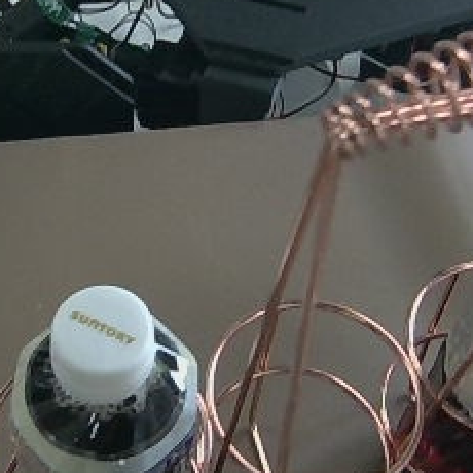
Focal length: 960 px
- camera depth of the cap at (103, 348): 10.5 in
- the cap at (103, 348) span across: 1.1 in
